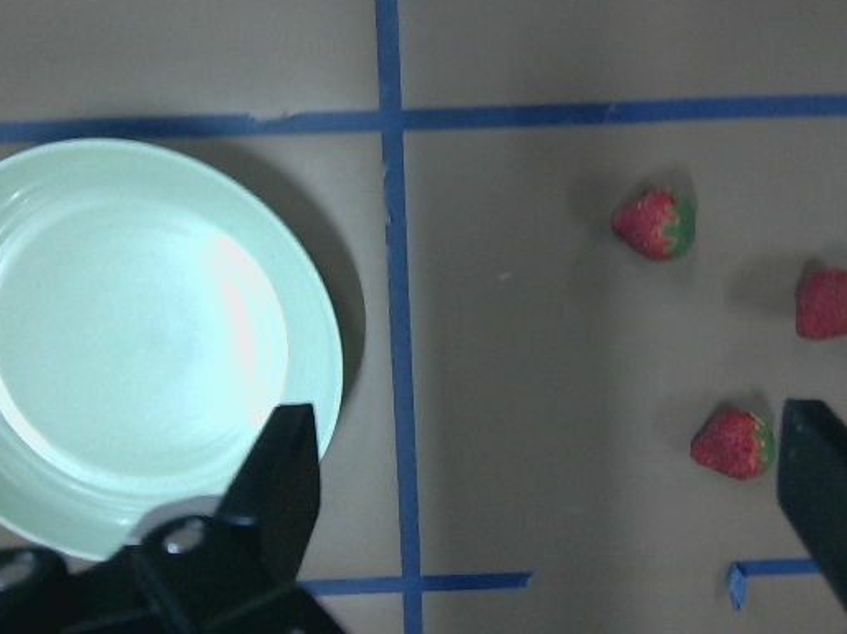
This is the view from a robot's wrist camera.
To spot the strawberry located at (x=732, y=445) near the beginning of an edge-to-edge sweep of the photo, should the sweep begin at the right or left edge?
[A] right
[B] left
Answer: A
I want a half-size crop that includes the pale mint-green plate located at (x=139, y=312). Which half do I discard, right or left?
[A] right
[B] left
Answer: A
